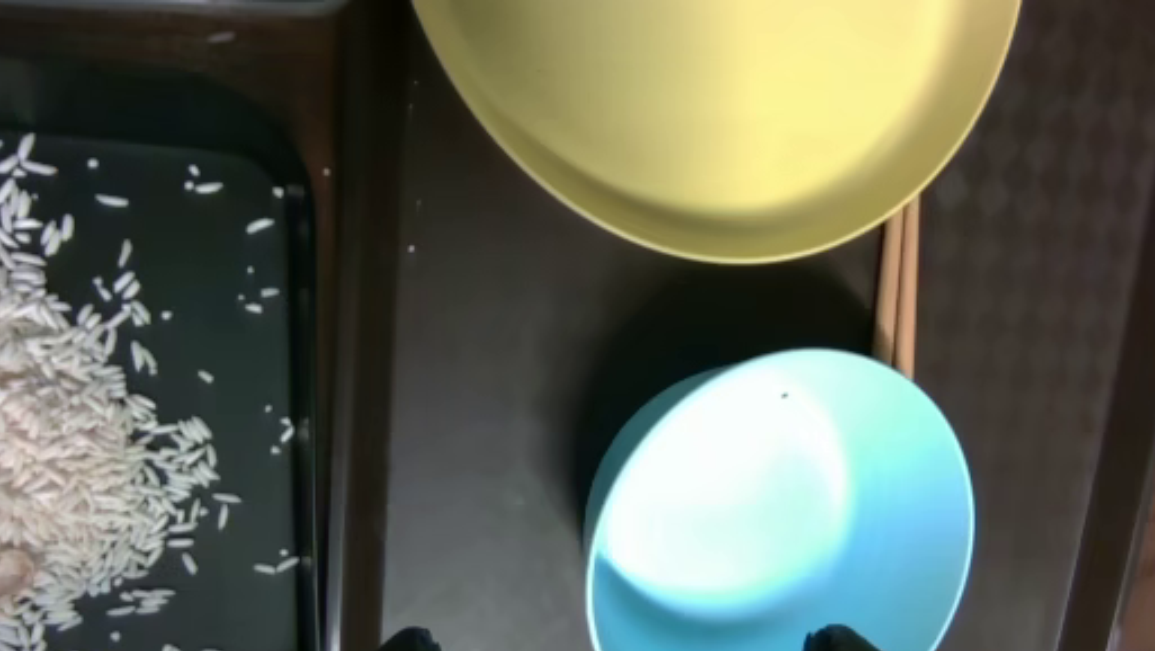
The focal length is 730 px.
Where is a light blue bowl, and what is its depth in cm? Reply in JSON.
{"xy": [780, 505], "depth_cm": 25.0}
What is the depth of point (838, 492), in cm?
25.1
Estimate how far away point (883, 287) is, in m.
0.245
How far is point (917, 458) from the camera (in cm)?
22.1
